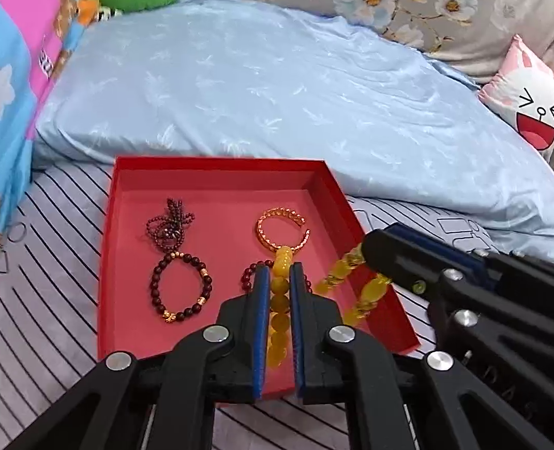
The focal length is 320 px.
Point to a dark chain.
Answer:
[167,221]

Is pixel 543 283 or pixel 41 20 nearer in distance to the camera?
pixel 543 283

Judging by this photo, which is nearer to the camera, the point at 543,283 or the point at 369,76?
the point at 543,283

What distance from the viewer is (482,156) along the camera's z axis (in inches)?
22.82

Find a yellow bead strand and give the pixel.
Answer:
(279, 309)

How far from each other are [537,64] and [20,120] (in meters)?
1.457

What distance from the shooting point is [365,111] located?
0.529 meters

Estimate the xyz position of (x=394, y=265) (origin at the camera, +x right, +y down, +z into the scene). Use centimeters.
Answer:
(4.7, 1.7, 12.0)

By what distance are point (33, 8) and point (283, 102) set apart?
1.344ft

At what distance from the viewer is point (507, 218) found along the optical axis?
50.1 centimetres

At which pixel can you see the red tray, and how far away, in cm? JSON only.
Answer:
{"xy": [123, 216], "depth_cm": 30.4}

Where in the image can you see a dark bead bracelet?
(181, 286)

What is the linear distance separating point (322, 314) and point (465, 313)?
0.138 feet

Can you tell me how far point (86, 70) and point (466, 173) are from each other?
2.238 feet

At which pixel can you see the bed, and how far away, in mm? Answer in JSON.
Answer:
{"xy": [20, 319], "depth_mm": 201}

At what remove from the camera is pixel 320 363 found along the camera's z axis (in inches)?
2.94

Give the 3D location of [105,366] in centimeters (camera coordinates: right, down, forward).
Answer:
(-4.2, 3.7, 6.6)

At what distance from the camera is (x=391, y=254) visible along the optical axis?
0.126 metres

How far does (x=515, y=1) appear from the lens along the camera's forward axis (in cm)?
71.1

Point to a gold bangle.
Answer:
(282, 229)

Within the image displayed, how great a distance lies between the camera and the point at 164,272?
28.0 cm

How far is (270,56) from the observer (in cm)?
59.2

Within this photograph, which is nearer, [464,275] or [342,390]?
[342,390]
